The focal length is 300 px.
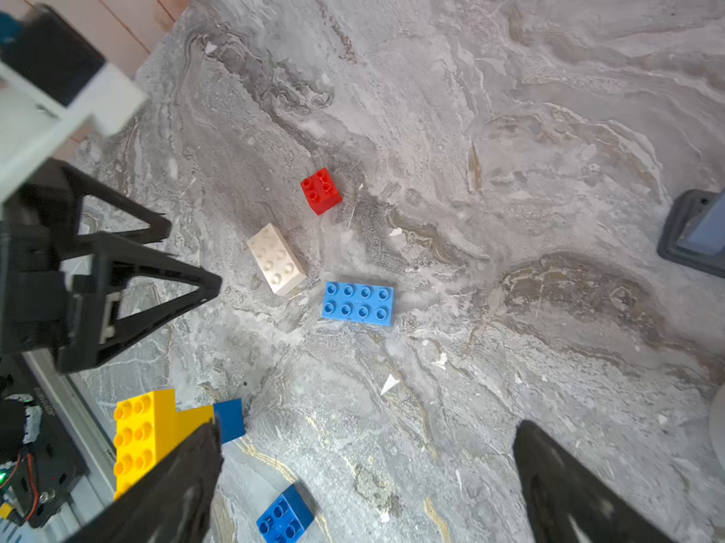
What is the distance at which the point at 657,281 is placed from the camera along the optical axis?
23.9 centimetres

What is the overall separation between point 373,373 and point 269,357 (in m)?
0.108

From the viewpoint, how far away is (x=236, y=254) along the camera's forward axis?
347 mm

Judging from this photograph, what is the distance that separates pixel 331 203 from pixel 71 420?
361 mm

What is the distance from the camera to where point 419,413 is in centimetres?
26.1

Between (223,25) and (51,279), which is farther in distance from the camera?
(223,25)

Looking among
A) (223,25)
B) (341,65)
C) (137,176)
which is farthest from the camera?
(223,25)

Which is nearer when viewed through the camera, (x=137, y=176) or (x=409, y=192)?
(x=409, y=192)

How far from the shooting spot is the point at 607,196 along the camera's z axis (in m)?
0.263

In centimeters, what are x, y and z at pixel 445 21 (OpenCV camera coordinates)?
(9.7, -27.3, 35.0)

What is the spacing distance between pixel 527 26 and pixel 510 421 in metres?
0.374

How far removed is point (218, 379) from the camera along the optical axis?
0.316 meters

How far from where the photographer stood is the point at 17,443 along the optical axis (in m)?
0.330

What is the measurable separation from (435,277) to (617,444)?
0.179m

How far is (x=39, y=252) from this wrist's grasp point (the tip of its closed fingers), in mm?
179

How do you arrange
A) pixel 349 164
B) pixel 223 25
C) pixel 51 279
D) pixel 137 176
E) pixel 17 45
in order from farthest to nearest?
pixel 223 25 > pixel 137 176 > pixel 349 164 > pixel 51 279 > pixel 17 45

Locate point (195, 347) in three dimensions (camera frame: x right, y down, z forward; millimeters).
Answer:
(-179, 76, 331)

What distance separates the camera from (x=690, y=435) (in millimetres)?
214

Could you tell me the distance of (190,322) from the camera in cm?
34.1

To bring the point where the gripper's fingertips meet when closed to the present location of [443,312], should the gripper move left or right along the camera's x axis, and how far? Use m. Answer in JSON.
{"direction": "right", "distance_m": 0.071}

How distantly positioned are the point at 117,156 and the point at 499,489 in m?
0.586

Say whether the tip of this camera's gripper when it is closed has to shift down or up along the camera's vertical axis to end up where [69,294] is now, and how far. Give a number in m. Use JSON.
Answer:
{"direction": "up", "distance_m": 0.038}

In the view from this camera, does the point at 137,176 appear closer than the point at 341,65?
No

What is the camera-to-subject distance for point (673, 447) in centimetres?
21.5

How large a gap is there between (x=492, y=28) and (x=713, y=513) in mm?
436

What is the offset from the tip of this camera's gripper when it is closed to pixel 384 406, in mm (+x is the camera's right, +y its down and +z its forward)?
(16, 62, 174)

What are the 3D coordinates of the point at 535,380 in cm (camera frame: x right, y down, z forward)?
(14.2, 8.3, 24.5)
